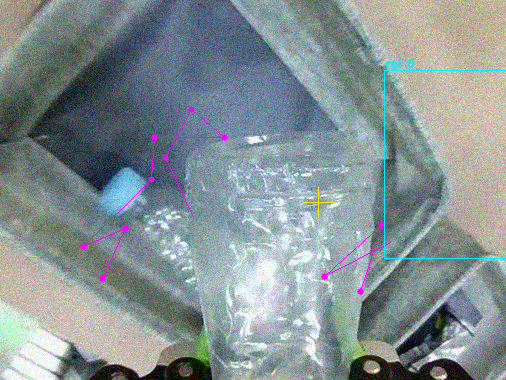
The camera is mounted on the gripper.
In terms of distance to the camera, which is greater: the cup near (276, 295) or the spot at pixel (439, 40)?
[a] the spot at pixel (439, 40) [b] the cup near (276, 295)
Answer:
a
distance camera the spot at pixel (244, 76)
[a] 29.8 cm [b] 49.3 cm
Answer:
a
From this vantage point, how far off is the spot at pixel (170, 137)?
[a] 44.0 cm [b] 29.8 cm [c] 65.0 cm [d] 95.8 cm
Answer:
b
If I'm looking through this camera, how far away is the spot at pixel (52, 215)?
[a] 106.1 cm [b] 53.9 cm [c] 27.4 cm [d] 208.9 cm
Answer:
c
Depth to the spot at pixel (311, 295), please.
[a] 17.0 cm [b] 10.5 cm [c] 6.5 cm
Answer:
b
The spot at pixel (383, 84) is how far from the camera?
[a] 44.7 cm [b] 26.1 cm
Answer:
b
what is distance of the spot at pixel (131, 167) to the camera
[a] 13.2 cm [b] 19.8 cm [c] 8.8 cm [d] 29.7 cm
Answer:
d
